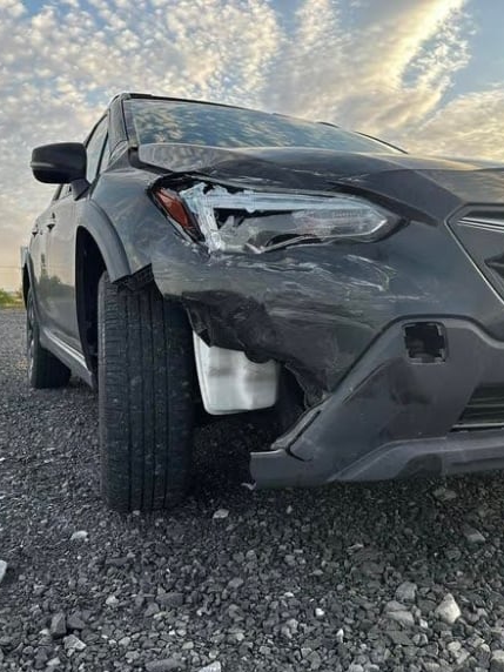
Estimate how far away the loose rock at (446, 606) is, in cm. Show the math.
Opposite edges: (452, 594), (436, 616)
Physical size ≈ 6.6 cm
Size in pixels = sqrt((452 - 436)^2 + (616 - 594)^2) = 27 px
Focal length ≈ 650 px
Distance from the camera = focal length * physical size / size in pixels = 650 * 6.6 / 27 = 158.9 cm
